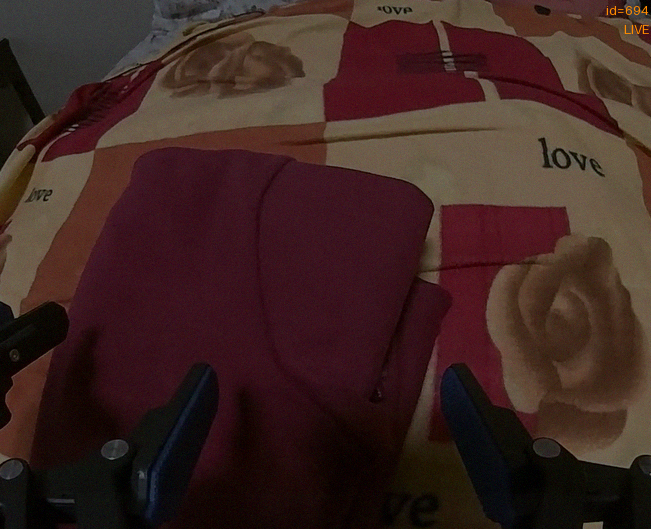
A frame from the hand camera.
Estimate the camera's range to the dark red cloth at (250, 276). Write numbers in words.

One hundred seventy millimetres.

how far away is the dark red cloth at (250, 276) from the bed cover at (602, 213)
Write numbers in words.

Two hundred thirty-two millimetres.

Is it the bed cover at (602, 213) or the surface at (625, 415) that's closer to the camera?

The surface at (625, 415).

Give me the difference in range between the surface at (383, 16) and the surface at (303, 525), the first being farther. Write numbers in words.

Three hundred sixty-five millimetres.

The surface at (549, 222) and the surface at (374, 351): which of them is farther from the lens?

The surface at (549, 222).

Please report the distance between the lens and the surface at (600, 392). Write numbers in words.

One hundred fifty-eight millimetres.

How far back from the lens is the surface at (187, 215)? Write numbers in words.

One hundred ninety-six millimetres.

